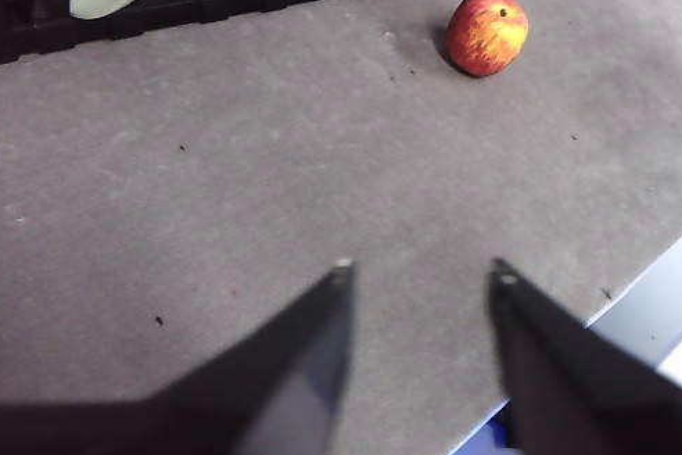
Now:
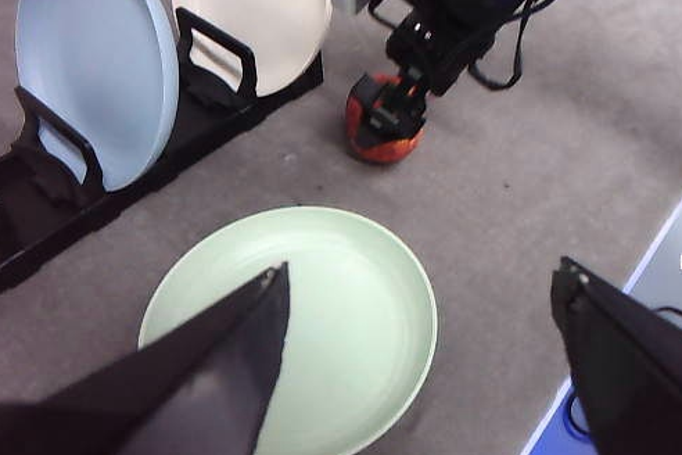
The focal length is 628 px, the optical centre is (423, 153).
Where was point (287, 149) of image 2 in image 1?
[388, 26]
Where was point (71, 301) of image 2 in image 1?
[163, 77]
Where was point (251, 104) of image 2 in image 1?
out of view
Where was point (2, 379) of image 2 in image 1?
[82, 119]
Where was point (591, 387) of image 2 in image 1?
on the gripper
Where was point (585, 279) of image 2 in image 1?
on the gripper
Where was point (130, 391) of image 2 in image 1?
on the gripper
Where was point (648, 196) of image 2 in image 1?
out of view
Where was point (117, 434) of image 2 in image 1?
on the gripper
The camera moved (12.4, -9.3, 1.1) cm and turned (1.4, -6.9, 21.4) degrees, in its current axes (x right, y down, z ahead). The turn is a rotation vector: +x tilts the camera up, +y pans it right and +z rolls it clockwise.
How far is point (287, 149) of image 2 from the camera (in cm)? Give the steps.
In image 1: (388, 26)
Lens distortion: small
Corrected for the turn = (388, 26) rotated by (-1.4, 6.9, -21.4) degrees = (421, 49)
Disparity in x = 421 - 287 = 134 px
Pixels from centre = 421 - 423 = -2 px
Depth = (focal length * move right - pixels from centre * move ahead) / disparity = (628 * 12.4 - (-2) * 1.1) / 134 = (7787.2 - (-2.2)) / 134 = 7789.4 / 134 = 58.1 cm
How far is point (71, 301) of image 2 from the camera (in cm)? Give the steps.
In image 1: (163, 77)
Lens distortion: small
Corrected for the turn = (163, 77) rotated by (-1.4, 6.9, -21.4) degrees = (240, 177)
Disparity in x = 240 - 71 = 169 px
Pixels from centre = 240 - 423 = -183 px
Depth = (focal length * move right - pixels from centre * move ahead) / disparity = (628 * 12.4 - (-183) * 1.1) / 169 = (7787.2 - (-201.3)) / 169 = 7988.5 / 169 = 47.3 cm
